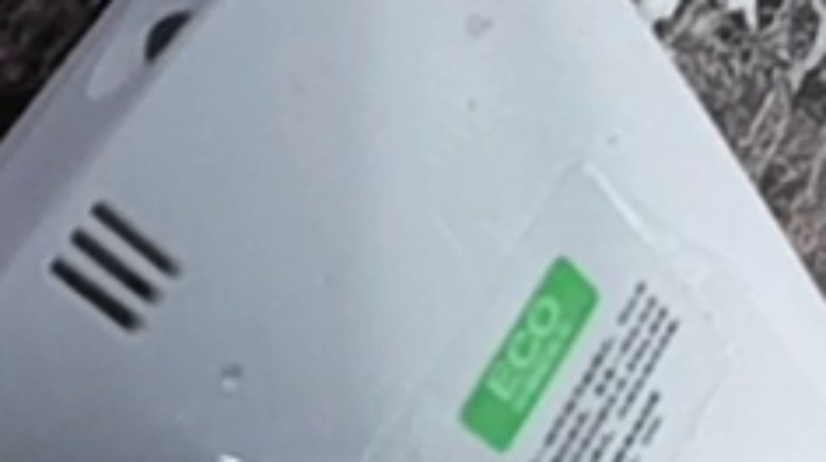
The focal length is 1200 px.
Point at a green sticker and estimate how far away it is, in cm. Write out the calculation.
Position in the image: (558, 313)
Endpoints: (479, 440), (582, 273)
Size in pixels = sqrt((582 - 479)^2 + (440 - 273)^2) = 196 px
True size: about 1.5 cm
Distance from the camera = focal length * true size / size in pixels = 1200 * 1.5 / 196 = 9.2 cm
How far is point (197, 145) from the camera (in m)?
0.071
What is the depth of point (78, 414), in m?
0.069
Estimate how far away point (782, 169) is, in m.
0.137
